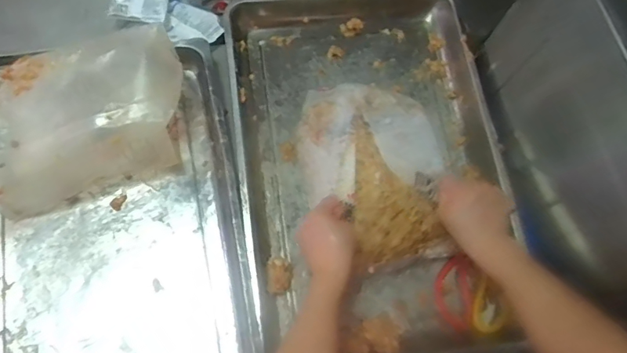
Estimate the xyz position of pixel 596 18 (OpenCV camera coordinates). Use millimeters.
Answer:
(305, -170, 529)

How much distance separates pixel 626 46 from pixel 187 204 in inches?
22.40

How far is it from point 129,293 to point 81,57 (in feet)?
1.10

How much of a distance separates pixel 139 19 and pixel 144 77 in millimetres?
198

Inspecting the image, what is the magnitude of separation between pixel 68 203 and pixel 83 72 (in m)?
0.19

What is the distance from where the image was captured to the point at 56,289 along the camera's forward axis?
63.7cm

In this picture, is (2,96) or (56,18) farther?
(56,18)

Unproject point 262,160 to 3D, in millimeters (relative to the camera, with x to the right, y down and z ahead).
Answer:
(-80, -25, 731)

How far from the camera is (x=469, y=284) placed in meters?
0.68

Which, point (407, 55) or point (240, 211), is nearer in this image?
point (240, 211)

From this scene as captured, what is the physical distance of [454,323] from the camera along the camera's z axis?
65.8cm

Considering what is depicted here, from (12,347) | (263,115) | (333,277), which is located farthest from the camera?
(263,115)

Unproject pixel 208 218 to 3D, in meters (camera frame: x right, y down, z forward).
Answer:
(-0.153, 0.061, 0.676)

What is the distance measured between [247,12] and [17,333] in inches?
23.42

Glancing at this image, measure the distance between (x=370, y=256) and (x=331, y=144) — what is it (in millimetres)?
163

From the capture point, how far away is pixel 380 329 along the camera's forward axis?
0.64 m

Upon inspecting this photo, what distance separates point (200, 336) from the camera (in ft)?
2.06

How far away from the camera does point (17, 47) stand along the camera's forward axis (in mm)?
788

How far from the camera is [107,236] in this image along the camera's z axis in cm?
66.8

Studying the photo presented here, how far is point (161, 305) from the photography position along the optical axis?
0.64m

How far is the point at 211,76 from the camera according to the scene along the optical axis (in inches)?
28.25

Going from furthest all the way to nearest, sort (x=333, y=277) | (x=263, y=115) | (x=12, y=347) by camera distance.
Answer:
(x=263, y=115)
(x=12, y=347)
(x=333, y=277)
